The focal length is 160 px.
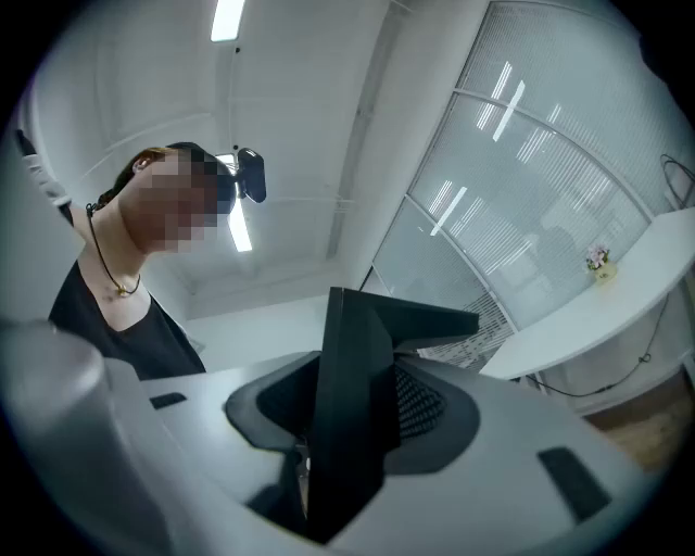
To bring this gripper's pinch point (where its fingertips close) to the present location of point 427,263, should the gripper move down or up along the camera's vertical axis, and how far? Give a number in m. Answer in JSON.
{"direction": "up", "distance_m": 0.164}

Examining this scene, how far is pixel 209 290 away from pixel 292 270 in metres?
1.752

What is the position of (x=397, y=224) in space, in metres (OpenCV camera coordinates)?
(0.548, -0.574, 1.773)

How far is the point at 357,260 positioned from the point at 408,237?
1220 mm

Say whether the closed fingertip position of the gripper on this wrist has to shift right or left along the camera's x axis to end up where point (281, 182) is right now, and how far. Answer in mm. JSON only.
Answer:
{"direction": "left", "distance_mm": 909}

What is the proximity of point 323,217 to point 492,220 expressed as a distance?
2347 mm

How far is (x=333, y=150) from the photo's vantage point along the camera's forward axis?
1.844m

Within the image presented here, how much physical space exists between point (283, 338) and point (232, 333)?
34.95 inches

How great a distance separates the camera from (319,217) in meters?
2.639

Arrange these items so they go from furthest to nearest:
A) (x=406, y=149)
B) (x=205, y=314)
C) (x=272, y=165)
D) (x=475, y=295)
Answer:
1. (x=205, y=314)
2. (x=272, y=165)
3. (x=406, y=149)
4. (x=475, y=295)

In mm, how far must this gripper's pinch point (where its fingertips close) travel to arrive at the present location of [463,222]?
1411

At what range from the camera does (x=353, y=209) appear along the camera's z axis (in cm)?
262.3

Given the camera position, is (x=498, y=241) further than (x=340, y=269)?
No

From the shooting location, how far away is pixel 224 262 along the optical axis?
2478mm

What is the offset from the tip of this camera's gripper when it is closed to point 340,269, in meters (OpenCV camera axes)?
(-0.186, -0.160, 3.370)

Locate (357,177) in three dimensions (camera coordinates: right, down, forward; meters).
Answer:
(0.128, -1.507, 2.320)

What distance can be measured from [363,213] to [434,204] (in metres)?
1.230

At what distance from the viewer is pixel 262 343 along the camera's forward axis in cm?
232.1

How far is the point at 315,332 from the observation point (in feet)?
8.458

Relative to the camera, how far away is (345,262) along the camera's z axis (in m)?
3.255

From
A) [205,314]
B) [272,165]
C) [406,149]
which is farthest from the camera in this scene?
[205,314]

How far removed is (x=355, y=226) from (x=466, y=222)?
1.815 meters

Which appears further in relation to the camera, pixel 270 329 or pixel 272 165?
pixel 270 329

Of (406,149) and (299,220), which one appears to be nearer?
(406,149)

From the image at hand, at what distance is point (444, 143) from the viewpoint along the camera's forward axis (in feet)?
3.463

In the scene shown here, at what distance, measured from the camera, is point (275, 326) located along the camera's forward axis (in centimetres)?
252.0

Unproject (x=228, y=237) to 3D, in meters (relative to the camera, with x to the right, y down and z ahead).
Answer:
(-1.883, -0.586, 2.188)
